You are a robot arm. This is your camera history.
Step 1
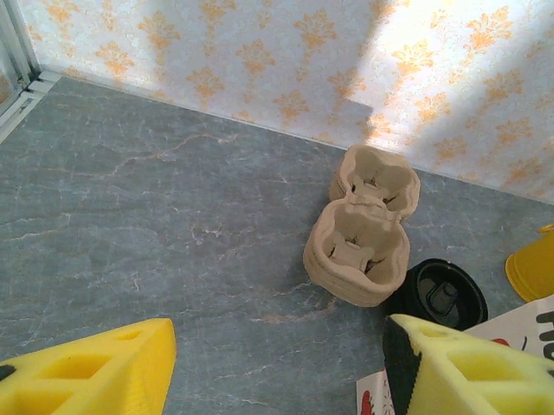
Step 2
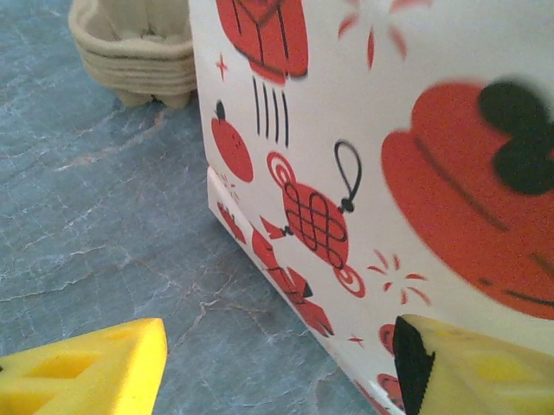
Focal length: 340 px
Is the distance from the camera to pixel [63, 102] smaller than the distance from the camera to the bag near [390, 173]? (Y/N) N
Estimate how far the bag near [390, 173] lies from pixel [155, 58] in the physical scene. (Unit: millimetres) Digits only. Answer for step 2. 227
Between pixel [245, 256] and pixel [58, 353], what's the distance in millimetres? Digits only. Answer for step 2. 197
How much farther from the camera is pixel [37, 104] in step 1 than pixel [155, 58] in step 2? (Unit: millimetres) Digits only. 230
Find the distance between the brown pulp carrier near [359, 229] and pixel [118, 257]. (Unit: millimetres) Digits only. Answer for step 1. 279
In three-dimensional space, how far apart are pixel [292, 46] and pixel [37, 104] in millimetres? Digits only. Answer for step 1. 374
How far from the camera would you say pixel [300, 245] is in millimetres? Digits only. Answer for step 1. 443
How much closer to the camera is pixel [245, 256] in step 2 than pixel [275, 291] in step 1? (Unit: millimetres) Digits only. 132
